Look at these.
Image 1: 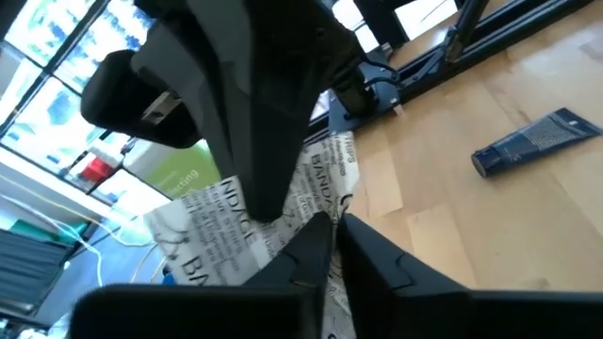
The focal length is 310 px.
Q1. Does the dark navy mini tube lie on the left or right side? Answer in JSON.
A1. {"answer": "right"}

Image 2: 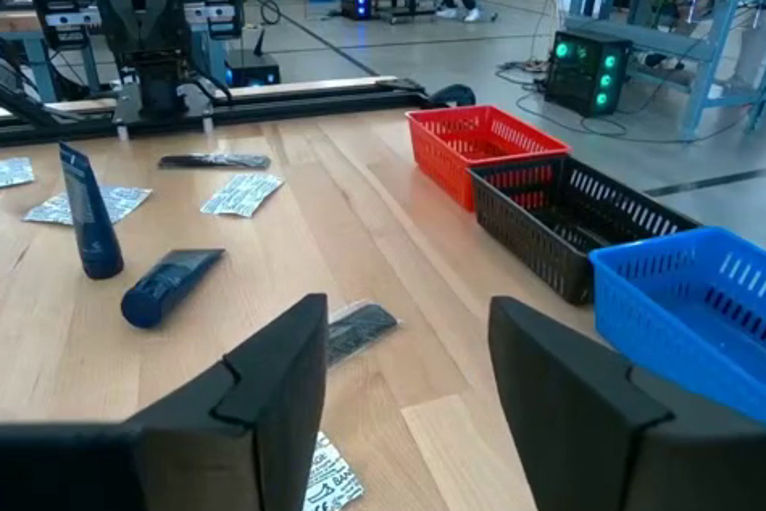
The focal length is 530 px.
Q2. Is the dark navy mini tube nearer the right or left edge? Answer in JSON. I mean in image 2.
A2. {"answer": "left"}

